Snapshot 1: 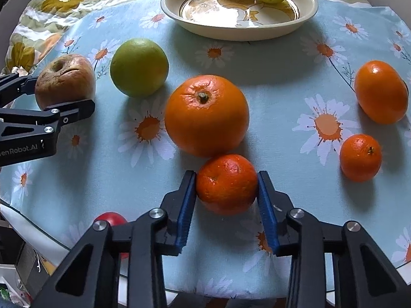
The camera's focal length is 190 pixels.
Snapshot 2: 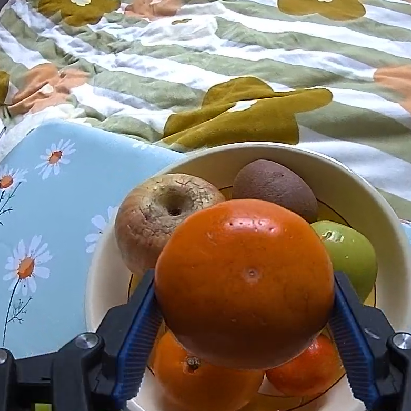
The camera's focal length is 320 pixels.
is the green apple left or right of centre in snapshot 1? left
